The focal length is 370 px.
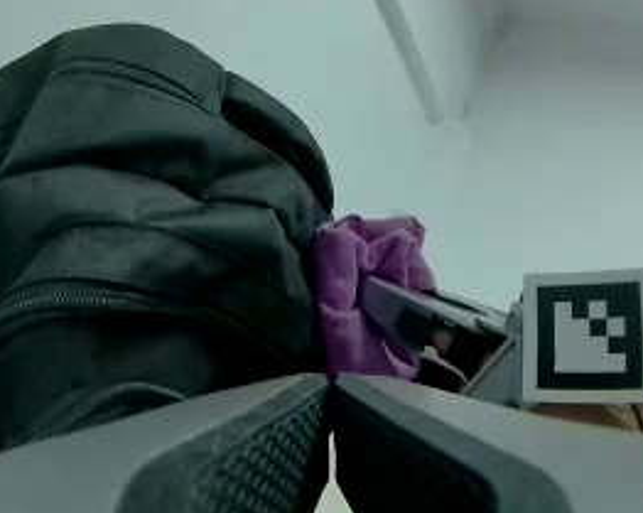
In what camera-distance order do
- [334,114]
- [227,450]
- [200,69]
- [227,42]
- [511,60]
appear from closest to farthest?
[227,450]
[200,69]
[227,42]
[334,114]
[511,60]

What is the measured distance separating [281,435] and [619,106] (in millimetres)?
2040

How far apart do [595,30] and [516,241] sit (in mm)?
1375

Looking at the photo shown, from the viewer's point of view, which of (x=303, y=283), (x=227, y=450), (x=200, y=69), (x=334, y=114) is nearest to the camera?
(x=227, y=450)

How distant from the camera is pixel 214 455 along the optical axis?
70 millimetres

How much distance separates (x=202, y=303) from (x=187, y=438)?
11.4cm

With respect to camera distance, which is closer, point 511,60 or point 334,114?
point 334,114

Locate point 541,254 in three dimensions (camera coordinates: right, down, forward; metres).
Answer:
(0.892, 0.011, 1.391)

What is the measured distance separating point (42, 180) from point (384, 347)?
0.230m

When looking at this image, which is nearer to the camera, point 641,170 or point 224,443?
point 224,443

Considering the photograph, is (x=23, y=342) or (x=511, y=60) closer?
(x=23, y=342)

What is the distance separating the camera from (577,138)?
1.438 metres

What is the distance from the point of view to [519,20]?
71.06 inches

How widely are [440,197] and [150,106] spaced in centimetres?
162.9

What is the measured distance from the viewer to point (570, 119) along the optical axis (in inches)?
58.35

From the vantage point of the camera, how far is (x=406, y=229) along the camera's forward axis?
10.95 inches

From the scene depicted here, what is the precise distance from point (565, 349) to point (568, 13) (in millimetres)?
2382

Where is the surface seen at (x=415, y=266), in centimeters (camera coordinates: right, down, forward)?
(6.9, 0.8, 27.0)

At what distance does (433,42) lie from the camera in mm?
1338

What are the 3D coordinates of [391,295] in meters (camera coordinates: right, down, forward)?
(0.046, 0.027, 0.247)

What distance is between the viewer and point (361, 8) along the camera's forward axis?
1035 mm

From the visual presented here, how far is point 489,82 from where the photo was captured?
175.6cm

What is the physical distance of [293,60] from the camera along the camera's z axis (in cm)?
90.2
